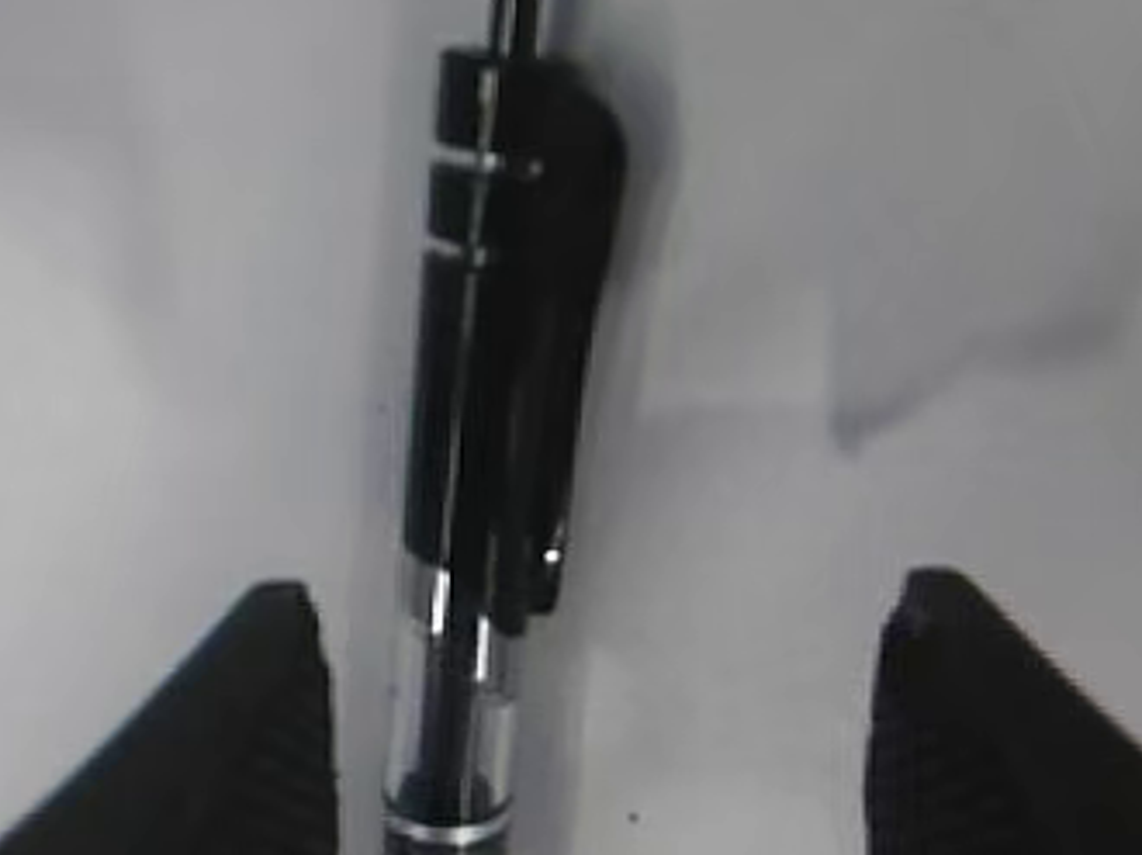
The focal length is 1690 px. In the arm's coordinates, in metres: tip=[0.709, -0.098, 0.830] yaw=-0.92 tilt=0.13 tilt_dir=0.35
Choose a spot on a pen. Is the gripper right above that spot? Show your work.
Pen: pixel (482, 372)
Spot straight below the gripper: (578, 492)
Error right in the picture ≈ -0.007 m
Error up in the picture ≈ 0.012 m
Picture right, in the arm's axes = (cos(yaw), sin(yaw)) = (cos(-0.92), sin(-0.92)) = (0.606, -0.796)
Picture up, in the arm's axes = (-sin(yaw), cos(yaw)) = (0.796, 0.606)
Move = error right * picture right + error up * picture up = -0.007 * (0.606, -0.796) + 0.012 * (0.796, 0.606) = (0.005, 0.013) m
Goal = tip + move = (0.709, -0.098) + (0.005, 0.013) = (0.714, -0.085) m
Length of the move = sqrt(0.005^2 + 0.013^2) = 0.014 m
Lined up (within 0.02 m)? 0.014 < 0.02, so yes
